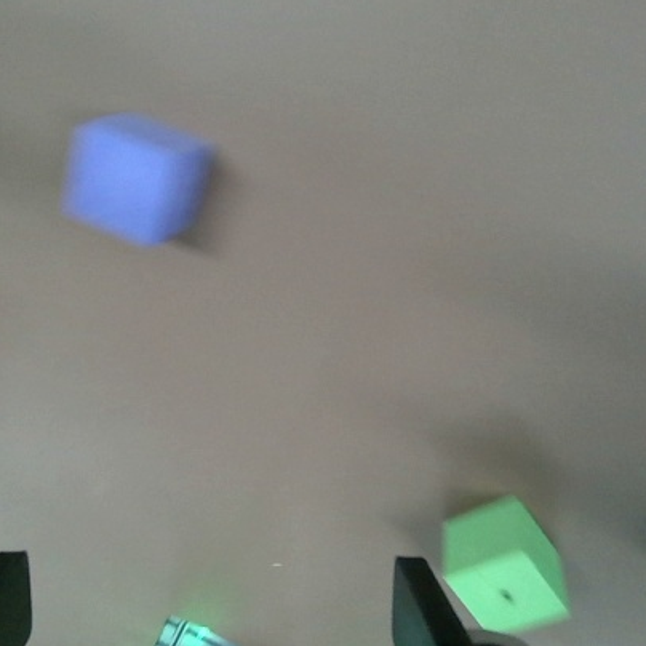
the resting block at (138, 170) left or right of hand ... Left
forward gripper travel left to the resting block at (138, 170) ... 23.1 cm
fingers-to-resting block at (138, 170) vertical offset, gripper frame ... Up 14.0 cm
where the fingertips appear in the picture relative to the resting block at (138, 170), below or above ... Below
